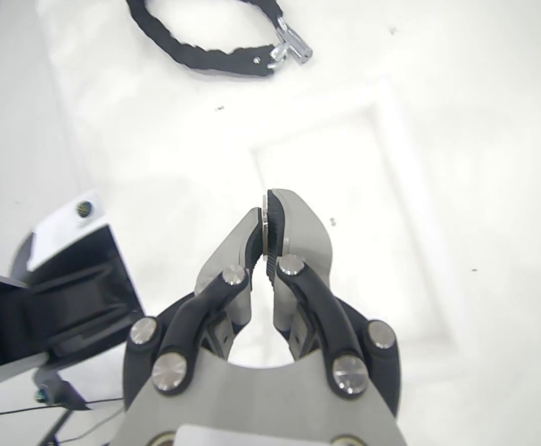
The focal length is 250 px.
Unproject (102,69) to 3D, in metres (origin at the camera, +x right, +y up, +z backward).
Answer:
(-0.243, 0.225, -0.317)

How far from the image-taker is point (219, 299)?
3.13 inches

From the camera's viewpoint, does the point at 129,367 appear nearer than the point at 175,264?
Yes

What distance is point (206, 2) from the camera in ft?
0.946

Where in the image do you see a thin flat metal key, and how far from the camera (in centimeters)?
[264, 226], 11.8 centimeters

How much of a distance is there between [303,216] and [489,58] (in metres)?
0.275

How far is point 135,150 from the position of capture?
0.980 ft

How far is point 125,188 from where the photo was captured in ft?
0.982

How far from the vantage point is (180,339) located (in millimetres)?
66

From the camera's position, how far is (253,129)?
0.269 m

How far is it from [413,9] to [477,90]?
0.109 m

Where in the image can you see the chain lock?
(201, 15)

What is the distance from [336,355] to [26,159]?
5.340ft

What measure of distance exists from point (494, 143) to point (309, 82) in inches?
7.28

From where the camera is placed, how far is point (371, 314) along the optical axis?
9.34 inches

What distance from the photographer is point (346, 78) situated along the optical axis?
25.1cm

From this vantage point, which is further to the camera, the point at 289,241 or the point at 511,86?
the point at 511,86

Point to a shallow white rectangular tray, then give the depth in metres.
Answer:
(403, 151), 0.238 metres

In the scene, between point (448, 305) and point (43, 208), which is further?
point (43, 208)

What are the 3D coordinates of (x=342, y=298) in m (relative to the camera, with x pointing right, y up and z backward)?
(0.070, -0.071, -0.242)
